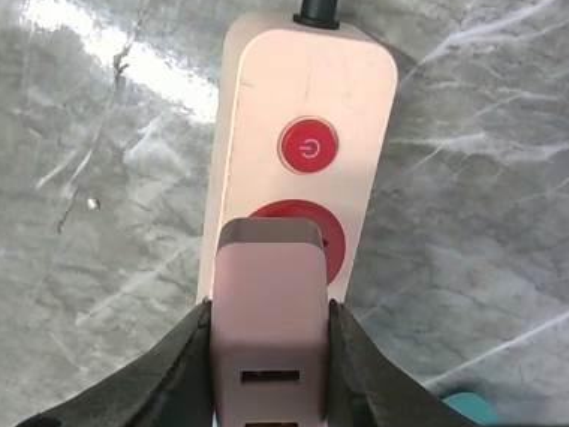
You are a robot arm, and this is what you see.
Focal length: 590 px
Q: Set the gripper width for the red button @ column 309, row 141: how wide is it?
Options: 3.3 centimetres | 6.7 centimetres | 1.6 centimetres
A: 1.6 centimetres
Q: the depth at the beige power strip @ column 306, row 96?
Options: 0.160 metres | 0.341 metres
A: 0.160 metres
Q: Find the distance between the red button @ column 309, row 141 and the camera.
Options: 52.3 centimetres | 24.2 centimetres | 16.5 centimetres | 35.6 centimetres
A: 16.5 centimetres
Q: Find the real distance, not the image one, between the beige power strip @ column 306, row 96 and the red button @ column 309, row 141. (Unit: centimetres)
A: 1.2 centimetres
